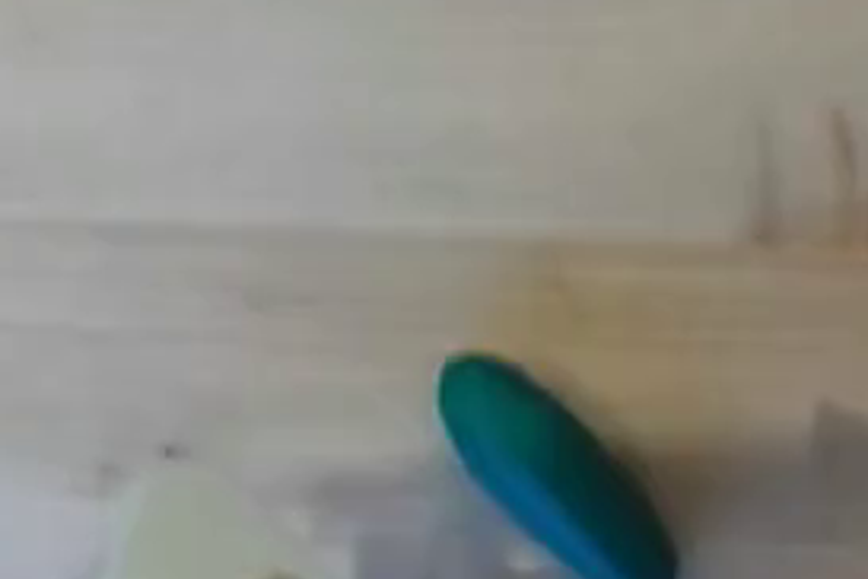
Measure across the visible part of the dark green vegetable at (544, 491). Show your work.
Real size ≈ 3.6 cm
Endpoints: (511, 524), (599, 437)
Size in pixels = √((599 − 511)² + (524 − 437)²) = 124 px
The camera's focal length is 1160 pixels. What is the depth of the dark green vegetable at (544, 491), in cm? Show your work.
Distance = focal length × real size / size in pixels = 1160 × 3.6 / 124 = 33.7 cm
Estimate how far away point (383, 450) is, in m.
0.355
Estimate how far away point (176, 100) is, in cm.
38.6
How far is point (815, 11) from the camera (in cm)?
37.0
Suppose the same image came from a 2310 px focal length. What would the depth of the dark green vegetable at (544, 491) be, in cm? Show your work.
Distance = focal length × real size / size in pixels = 2310 × 3.6 / 124 = 67.1 cm
